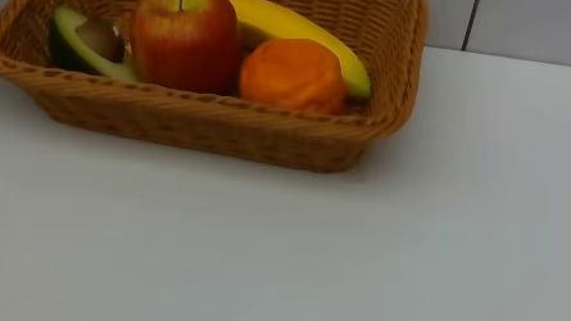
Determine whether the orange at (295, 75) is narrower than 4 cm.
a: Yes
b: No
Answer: b
